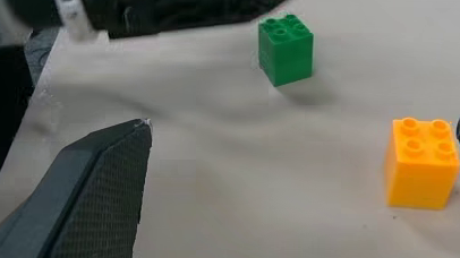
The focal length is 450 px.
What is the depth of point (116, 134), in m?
0.09
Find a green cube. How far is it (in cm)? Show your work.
Pixel: (284, 39)
Edge pixels: (286, 16), (286, 83)
Apparent span = 83 - 16 = 67 px
Physical span ~ 4.6 cm
Distance = focal length * physical span / apparent span = 450 * 4.6 / 67 = 30.9 cm
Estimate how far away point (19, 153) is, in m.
0.27
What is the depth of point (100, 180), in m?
0.07
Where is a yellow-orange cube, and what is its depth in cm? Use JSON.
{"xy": [423, 160], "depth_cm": 21.3}
